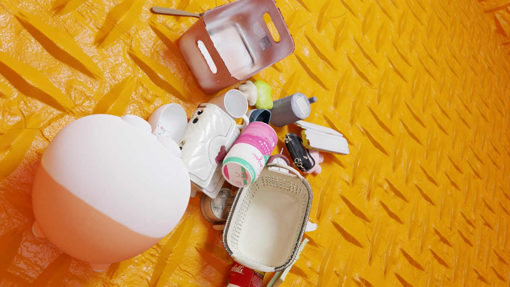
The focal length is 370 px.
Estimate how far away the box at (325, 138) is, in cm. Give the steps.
Endpoints: (294, 122), (349, 153)
Real span ≈ 19.8 cm
Span in the image = sqrt((349 - 294)^2 + (153 - 122)^2) = 63 px
Depth = focal length * real span / span in the image = 370 * 19.8 / 63 = 116.3 cm
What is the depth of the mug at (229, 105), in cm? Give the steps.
Endpoints: (215, 96), (248, 124)
Real span ≈ 11.2 cm
Span in the image = sqrt((248 - 215)^2 + (124 - 96)^2) = 43 px
Depth = focal length * real span / span in the image = 370 * 11.2 / 43 = 96.4 cm
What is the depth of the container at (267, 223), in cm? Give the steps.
Endpoints: (286, 165), (250, 268)
Real span ≈ 27.1 cm
Span in the image = sqrt((286 - 250)^2 + (268 - 165)^2) = 109 px
Depth = focal length * real span / span in the image = 370 * 27.1 / 109 = 92.0 cm
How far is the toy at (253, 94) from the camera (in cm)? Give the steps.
Endpoints: (238, 89), (271, 89)
Real span ≈ 9.5 cm
Span in the image = 271 - 238 = 33 px
Depth = focal length * real span / span in the image = 370 * 9.5 / 33 = 106.5 cm
